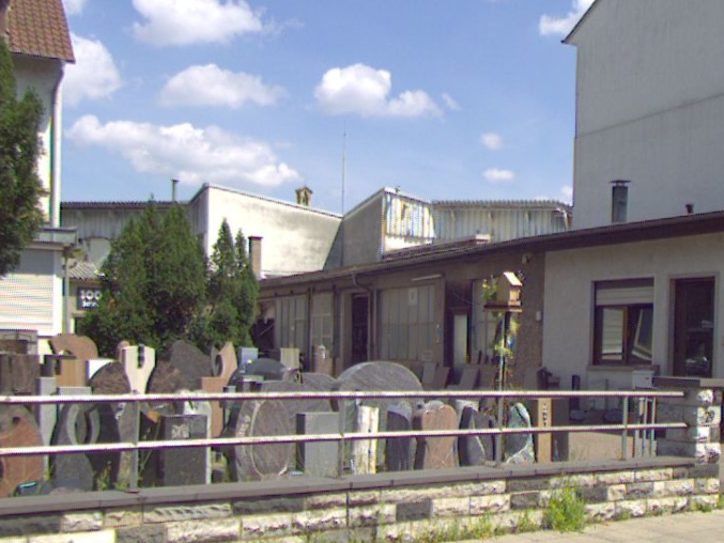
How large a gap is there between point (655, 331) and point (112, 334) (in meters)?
9.25

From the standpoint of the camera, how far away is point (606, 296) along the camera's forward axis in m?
19.3

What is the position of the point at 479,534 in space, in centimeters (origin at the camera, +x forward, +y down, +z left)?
(764, 186, -87)

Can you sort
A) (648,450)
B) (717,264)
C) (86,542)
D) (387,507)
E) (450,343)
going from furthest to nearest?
(450,343), (717,264), (648,450), (387,507), (86,542)

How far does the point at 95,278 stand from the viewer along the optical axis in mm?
19332

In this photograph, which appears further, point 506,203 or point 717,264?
point 506,203

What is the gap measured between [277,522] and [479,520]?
173 cm

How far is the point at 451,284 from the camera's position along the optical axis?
80.7 ft

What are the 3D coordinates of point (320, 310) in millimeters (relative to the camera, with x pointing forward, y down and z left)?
(32004, 1166, 1201)

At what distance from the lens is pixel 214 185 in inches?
1715

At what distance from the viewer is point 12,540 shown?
5.70 m

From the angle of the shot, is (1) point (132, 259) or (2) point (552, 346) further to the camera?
(2) point (552, 346)

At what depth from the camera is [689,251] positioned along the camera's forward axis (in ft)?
57.2

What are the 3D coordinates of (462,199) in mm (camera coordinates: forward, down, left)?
(42548, -2713, -4050)

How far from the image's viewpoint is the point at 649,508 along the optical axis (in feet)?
28.8

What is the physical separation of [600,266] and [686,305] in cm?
366

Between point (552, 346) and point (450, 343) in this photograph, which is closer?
point (552, 346)

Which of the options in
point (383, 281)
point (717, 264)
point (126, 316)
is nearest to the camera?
point (717, 264)

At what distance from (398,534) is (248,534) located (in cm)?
118

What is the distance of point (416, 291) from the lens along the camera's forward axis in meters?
26.4

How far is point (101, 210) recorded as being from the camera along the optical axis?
156ft

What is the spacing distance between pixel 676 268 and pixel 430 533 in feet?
37.7

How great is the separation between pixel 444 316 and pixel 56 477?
18142 millimetres
